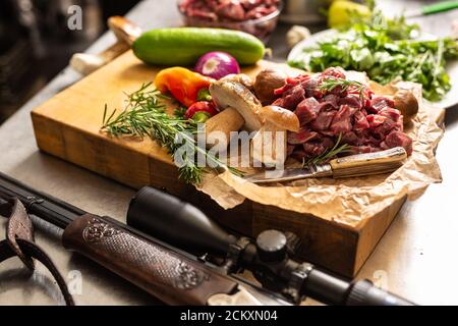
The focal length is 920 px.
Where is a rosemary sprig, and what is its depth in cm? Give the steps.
Location: (161, 130)
Edges: (105, 105), (241, 174)
Size in pixels = √((241 - 105)² + (174 - 105)²) = 153 px
Physical size ≈ 19.2 cm
Distance from the camera = focal length · physical size / size in pixels = 920 · 19.2 / 153 = 115.5 cm
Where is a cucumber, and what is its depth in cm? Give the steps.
Location: (195, 46)
Edges: (132, 46), (263, 45)
Size in pixels = √((263 - 132)² + (46 - 45)²) = 131 px
Physical size ≈ 19.0 cm
Distance from the camera = focal length · physical size / size in pixels = 920 · 19.0 / 131 = 133.4 cm
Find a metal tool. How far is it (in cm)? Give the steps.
Location: (339, 167)
Edges: (245, 179), (406, 157)
Size in pixels = √((406 - 245)² + (179 - 157)²) = 162 px
Physical size ≈ 19.1 cm
Distance from the camera = focal length · physical size / size in pixels = 920 · 19.1 / 162 = 108.5 cm
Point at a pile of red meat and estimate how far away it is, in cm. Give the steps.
Location: (339, 117)
Edges: (274, 102), (411, 140)
Size in pixels = √((411 - 274)² + (140 - 102)²) = 142 px
Physical size ≈ 17.2 cm
Distance from the camera = focal length · physical size / size in pixels = 920 · 17.2 / 142 = 111.4 cm
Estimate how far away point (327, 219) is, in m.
1.029
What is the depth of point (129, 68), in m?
1.358
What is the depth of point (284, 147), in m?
1.100
